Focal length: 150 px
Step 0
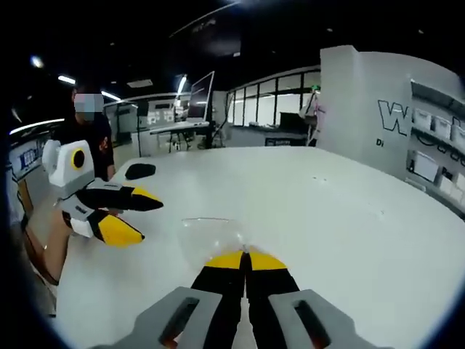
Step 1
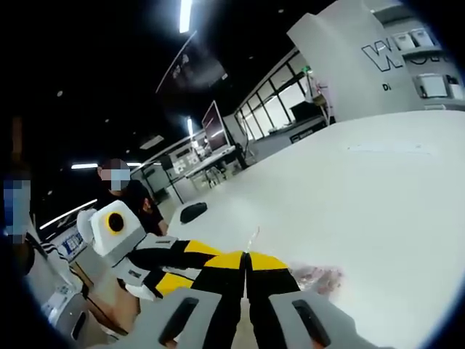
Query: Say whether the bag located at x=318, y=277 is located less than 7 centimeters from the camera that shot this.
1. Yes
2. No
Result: 2
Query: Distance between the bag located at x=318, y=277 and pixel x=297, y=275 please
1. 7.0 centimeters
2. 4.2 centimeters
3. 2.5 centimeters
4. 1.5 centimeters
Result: 3
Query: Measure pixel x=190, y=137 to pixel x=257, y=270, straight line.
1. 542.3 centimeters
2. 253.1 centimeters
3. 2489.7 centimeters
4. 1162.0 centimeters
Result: 1
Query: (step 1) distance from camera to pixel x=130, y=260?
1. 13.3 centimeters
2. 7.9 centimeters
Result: 1
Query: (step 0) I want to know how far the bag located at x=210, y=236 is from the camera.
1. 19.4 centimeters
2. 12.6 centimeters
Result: 1
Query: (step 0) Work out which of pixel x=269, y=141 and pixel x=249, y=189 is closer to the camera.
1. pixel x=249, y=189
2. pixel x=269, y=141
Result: 1
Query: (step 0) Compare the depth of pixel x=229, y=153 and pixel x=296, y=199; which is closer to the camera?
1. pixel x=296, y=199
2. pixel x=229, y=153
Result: 1
